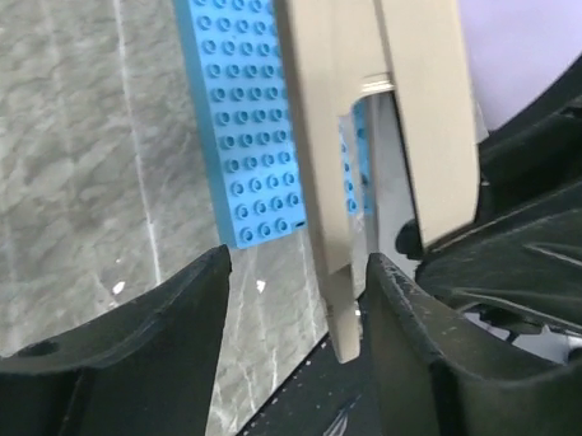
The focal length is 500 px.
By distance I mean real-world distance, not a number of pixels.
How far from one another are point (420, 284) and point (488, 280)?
23 millimetres

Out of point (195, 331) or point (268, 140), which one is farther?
point (268, 140)

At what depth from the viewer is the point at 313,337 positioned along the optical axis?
40.4 cm

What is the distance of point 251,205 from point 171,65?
0.351 ft

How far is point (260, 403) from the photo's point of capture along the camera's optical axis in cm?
36.3

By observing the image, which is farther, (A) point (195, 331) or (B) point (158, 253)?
(B) point (158, 253)

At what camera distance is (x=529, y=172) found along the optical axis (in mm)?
177

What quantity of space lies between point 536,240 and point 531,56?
550 mm

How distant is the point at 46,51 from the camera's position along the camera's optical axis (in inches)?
10.93

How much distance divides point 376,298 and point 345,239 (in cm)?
2.0

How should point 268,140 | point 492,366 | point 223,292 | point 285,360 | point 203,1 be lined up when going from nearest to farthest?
point 492,366
point 223,292
point 203,1
point 268,140
point 285,360

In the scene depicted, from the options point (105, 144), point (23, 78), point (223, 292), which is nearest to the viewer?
point (223, 292)

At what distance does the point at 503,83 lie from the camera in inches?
25.26

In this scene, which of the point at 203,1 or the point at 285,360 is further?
the point at 285,360

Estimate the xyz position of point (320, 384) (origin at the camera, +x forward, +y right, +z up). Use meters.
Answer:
(0.400, 0.024, -0.133)

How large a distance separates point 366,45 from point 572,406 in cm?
9.0

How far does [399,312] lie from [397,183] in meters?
0.061

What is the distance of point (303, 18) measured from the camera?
9.9 cm

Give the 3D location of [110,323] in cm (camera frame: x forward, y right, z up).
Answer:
(9.1, -3.2, -1.9)

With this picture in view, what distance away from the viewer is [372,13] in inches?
4.18

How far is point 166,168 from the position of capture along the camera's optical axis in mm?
324

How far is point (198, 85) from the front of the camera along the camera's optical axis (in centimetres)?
33.1

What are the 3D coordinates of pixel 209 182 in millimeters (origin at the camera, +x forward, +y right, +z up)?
(343, -55, 24)
